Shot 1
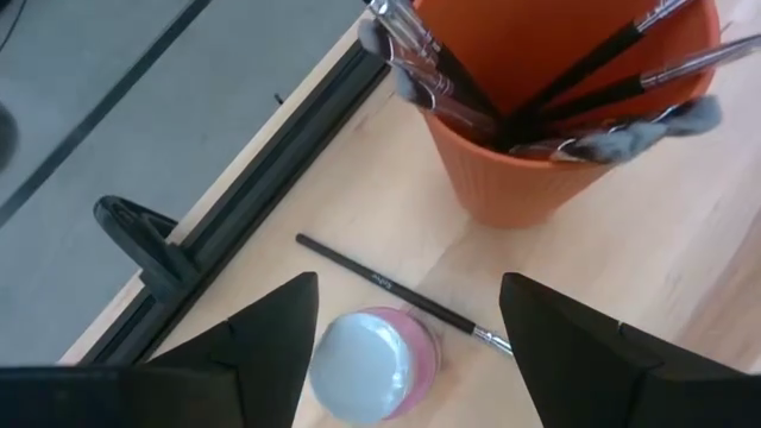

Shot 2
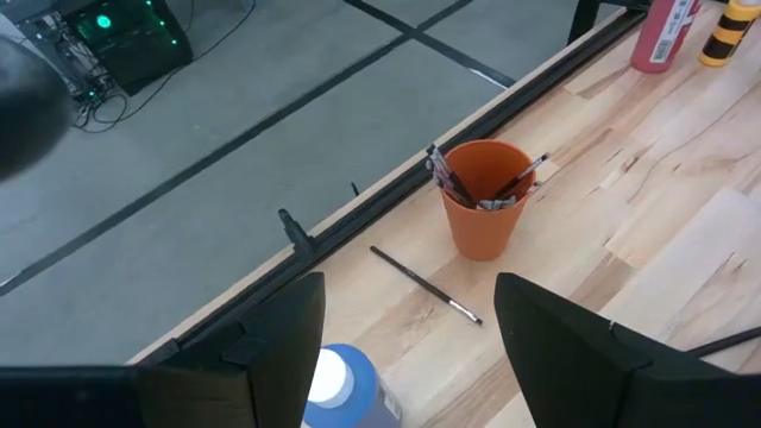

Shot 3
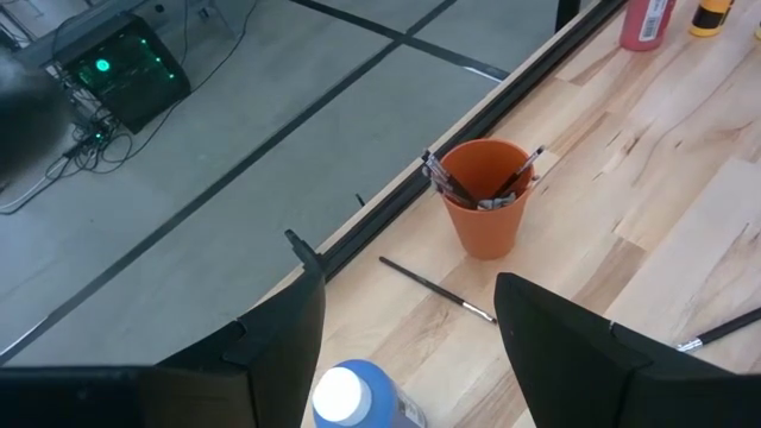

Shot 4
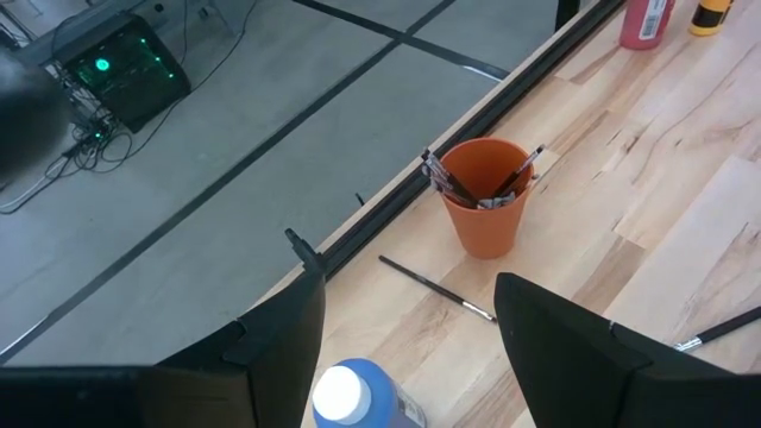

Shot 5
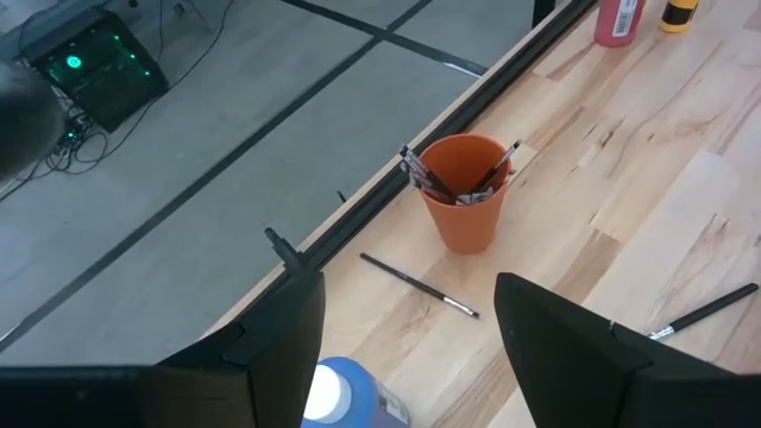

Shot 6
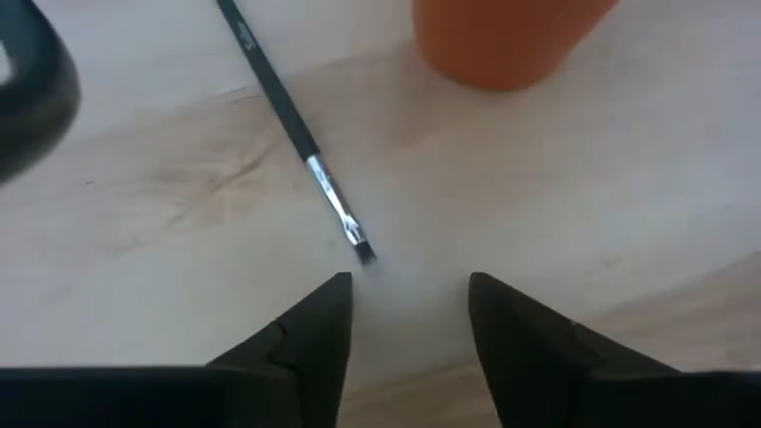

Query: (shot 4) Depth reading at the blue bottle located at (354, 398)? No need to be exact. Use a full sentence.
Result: The blue bottle located at (354, 398) lies at roughly 0.20 meters from the camera.
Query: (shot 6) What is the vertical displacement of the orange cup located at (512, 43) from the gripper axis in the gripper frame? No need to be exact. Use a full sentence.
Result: On the wrist cam picture, the orange cup located at (512, 43) is away from where the fingers aim, vertically, by 0.06 meters up.
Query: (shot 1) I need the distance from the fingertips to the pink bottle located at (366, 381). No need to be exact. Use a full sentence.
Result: The gap between the jaw tips and the pink bottle located at (366, 381) is about 0.03 meters.
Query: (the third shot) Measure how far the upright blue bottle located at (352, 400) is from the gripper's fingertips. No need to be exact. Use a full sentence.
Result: The distance separating the upright blue bottle located at (352, 400) from the fingertips is 0.12 meters.
